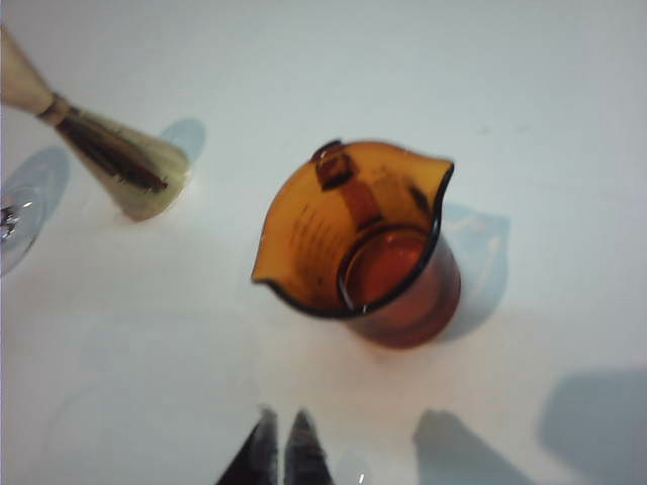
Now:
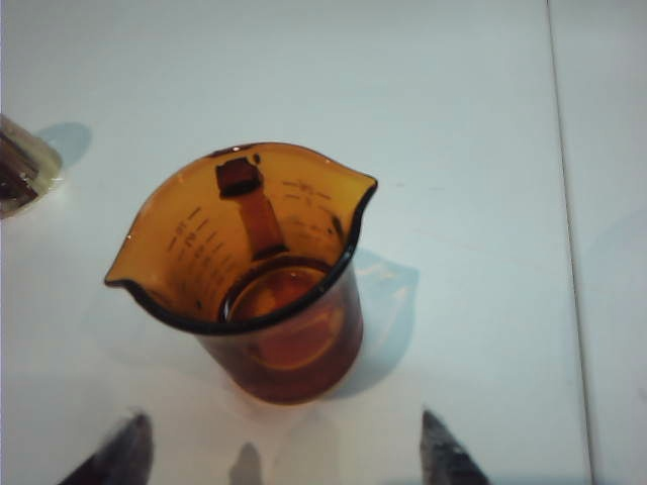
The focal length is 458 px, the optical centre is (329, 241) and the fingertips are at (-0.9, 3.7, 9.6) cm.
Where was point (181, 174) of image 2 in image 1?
[289, 182]
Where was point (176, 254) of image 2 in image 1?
[297, 246]
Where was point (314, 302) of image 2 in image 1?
[414, 281]
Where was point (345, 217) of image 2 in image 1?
[428, 195]
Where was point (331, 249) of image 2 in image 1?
[420, 215]
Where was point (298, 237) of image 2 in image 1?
[392, 208]
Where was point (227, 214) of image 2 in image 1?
[331, 202]
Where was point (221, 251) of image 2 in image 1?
[331, 232]
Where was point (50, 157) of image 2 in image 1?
[178, 156]
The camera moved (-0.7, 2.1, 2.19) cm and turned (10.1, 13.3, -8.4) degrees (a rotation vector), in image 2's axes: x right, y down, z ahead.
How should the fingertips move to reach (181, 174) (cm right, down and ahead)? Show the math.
In image 1: (289, 182)
Lens distortion: small
Corrected for the turn = (289, 182) rotated by (-10.1, -13.3, 8.4) degrees = (182, 249)
Disparity in y = 249 - 174 = 75 px
Pixels from centre = 249 - 241 = 8 px
Depth = (focal length * move down - pixels from centre * move ahead) / disparity = (458 * 2.1 - 8 * 2.19) / 75 = (961.8 - 17.52) / 75 = 944.28 / 75 = 12.6 cm
Right of the camera = (x - centre x) * depth / focal length = (181 - 329) * 12.6 / 458 = -4.1 cm
Down from the camera = (y - centre y) * depth / focal length = (174 - 241) * 12.6 / 458 = -1.8 cm
Offset = (right, down, depth) - fingertips = (-4.1, -1.8, 12.6) - (-0.9, 3.7, 9.6) = (-3.2, -5.5, 3.0) cm
Between the fingers? no
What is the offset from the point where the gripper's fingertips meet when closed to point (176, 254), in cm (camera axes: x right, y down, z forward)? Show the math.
In image 1: (297, 246)
Lens distortion: small
Corrected for the turn = (297, 246) rotated by (-10.1, -13.3, 8.4) degrees = (178, 317)
Disparity in y = 317 - 254 = 63 px
Pixels from centre = 317 - 241 = 76 px
Depth = (focal length * move down - pixels from centre * move ahead) / disparity = (458 * 2.1 - 76 * 2.19) / 63 = (961.8 - 166.44) / 63 = 795.36 / 63 = 12.6 cm
Right of the camera = (x - centre x) * depth / focal length = (176 - 329) * 12.6 / 458 = -4.2 cm
Down from the camera = (y - centre y) * depth / focal length = (254 - 241) * 12.6 / 458 = 0.4 cm
Offset = (right, down, depth) - fingertips = (-4.2, 0.4, 12.6) - (-0.9, 3.7, 9.6) = (-3.3, -3.3, 3.0) cm
Between the fingers? no
